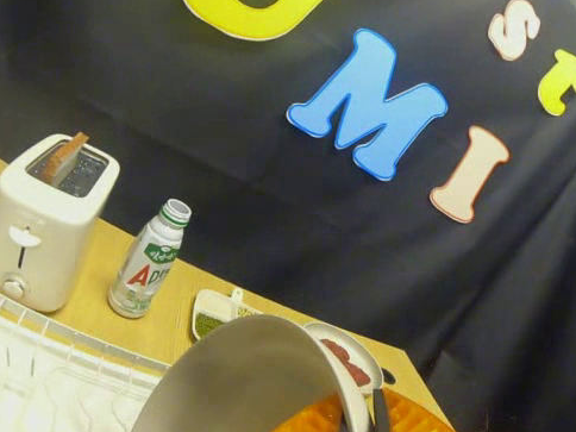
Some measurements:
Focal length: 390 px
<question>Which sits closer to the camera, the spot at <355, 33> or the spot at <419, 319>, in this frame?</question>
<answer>the spot at <355, 33></answer>
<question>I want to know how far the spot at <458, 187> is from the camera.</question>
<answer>1001 millimetres</answer>
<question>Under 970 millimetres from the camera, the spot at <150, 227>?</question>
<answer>yes</answer>
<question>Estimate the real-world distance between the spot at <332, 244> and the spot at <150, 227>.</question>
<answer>574 millimetres</answer>
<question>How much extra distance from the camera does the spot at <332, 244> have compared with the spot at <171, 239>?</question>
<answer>494 millimetres</answer>
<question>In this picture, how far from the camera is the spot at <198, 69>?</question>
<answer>714 millimetres</answer>
